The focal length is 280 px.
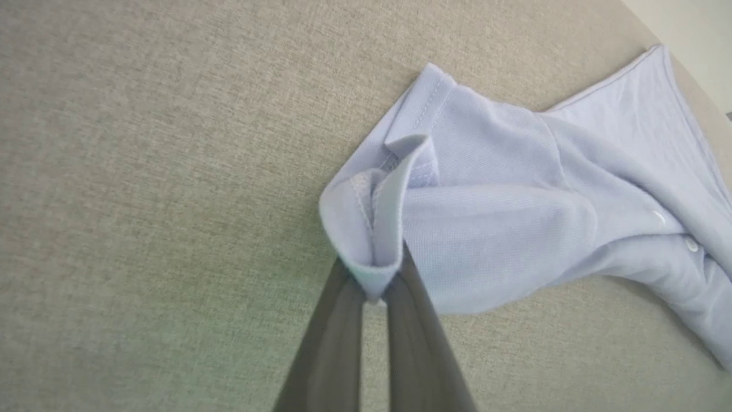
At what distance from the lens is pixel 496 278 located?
0.465 feet

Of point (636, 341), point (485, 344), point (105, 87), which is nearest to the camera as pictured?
point (105, 87)

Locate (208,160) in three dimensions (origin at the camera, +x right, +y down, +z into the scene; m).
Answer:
(-0.067, -0.019, 0.118)

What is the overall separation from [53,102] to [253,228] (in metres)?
0.091

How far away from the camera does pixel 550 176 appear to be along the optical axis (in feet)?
0.576

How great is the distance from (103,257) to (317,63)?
124mm

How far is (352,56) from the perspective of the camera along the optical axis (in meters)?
0.146

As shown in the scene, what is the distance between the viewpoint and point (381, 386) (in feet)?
0.461

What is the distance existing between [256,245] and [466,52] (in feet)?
0.556

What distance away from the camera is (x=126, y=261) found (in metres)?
0.106

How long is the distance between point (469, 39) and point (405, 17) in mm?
47

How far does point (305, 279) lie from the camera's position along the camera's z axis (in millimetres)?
130

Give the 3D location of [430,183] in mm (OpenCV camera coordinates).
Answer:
(33, -12, 144)

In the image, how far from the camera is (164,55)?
115 millimetres

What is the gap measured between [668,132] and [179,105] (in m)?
0.401

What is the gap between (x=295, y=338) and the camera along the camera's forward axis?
12.9cm

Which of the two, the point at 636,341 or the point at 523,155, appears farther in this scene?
the point at 636,341

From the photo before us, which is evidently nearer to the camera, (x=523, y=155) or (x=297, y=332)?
(x=297, y=332)

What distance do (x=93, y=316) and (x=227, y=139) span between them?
0.279 ft

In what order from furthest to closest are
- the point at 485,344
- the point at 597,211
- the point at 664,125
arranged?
the point at 664,125, the point at 597,211, the point at 485,344

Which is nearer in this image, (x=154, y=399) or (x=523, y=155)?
(x=154, y=399)

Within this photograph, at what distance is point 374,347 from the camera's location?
0.140 meters

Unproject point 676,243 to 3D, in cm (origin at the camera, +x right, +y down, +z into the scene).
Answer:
(23.9, 3.0, 20.6)
